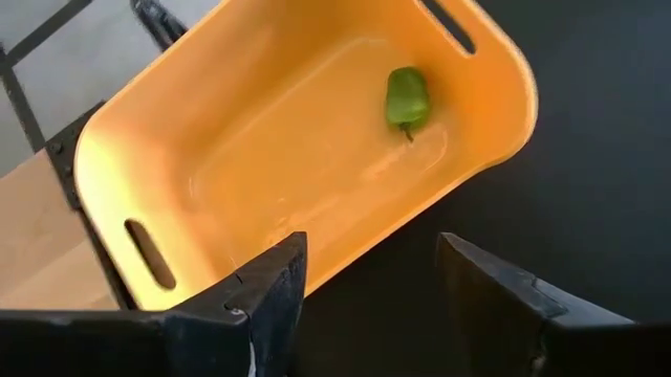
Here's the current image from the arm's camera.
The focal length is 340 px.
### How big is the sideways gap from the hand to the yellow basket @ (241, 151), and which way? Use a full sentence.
Centering the tool tip on the yellow basket calls for a sideways translation of 81 millimeters to the left.

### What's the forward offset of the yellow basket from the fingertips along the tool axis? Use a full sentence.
For the fingertips to be even with the yellow basket, the arm must advance 144 millimeters.

